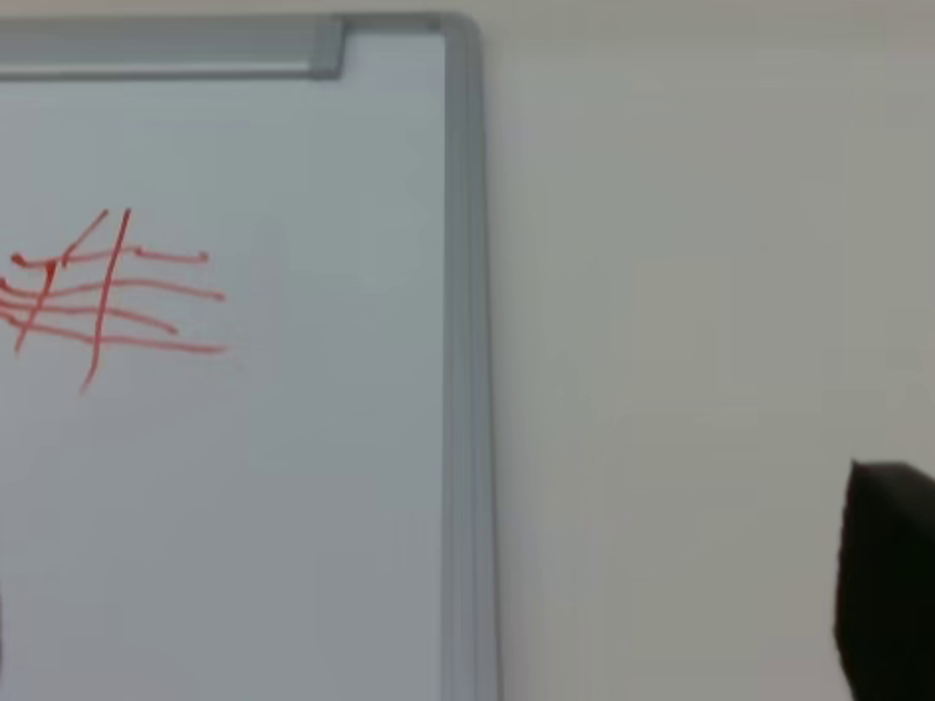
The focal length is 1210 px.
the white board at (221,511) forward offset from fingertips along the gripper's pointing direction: 254 mm
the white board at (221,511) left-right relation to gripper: left
